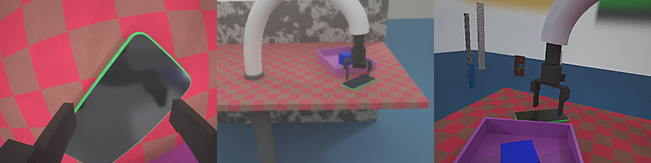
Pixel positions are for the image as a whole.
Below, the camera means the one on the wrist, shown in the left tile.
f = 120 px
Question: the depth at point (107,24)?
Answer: 9.3 cm.

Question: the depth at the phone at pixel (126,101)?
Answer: 10.4 cm.

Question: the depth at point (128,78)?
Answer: 9.8 cm.

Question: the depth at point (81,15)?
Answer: 9.1 cm.

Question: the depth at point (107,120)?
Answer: 10.9 cm.

